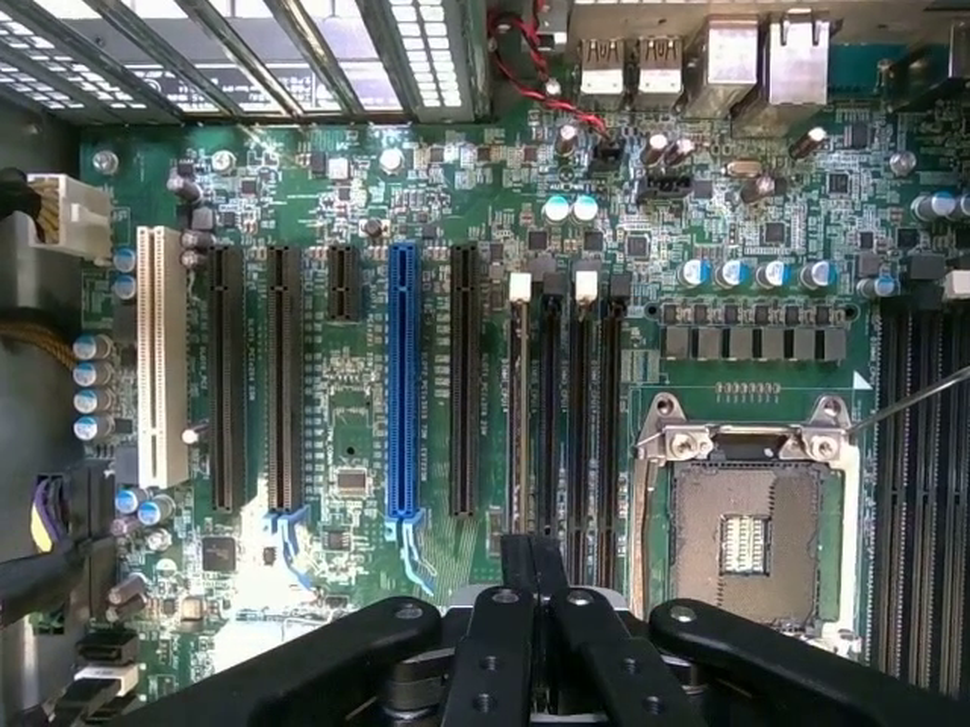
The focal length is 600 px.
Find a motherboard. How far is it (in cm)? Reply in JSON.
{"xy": [405, 344], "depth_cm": 19.9}
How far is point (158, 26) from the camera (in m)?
0.143
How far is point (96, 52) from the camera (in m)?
0.156
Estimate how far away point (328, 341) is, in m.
0.205
